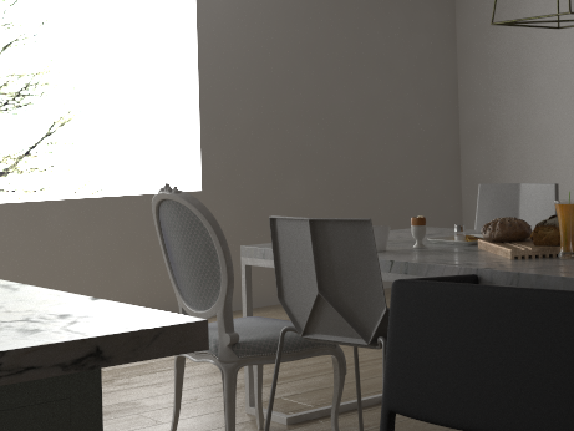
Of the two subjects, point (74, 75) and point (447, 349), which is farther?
point (74, 75)

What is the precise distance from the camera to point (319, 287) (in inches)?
115

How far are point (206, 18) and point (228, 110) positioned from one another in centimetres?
53

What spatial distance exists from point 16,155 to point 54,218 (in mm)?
522

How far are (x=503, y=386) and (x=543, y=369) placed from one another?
0.11 metres

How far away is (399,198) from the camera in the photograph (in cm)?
705

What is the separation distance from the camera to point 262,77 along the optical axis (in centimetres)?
641

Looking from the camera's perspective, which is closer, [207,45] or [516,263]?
[516,263]

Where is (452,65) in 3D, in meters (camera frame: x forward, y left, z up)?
(7.29, -1.11, 1.00)

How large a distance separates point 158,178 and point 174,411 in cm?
320

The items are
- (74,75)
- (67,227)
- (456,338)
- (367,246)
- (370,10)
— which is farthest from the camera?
(370,10)

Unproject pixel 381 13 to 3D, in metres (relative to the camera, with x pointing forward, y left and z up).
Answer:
(6.92, -0.60, 1.28)

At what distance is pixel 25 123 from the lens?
19.8 ft

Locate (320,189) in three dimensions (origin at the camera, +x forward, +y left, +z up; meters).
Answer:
(6.69, -0.20, 0.16)

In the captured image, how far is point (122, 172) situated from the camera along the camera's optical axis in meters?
6.39

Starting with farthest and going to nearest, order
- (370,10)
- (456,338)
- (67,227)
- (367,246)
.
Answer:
(370,10) → (67,227) → (367,246) → (456,338)

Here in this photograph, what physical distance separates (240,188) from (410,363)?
3.76 meters

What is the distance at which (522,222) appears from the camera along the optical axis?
336cm

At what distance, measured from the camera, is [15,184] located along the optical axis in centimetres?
603

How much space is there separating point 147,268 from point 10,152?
95 cm

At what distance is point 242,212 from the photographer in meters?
6.37

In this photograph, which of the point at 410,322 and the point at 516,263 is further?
the point at 516,263

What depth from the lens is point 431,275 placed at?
3.12 m
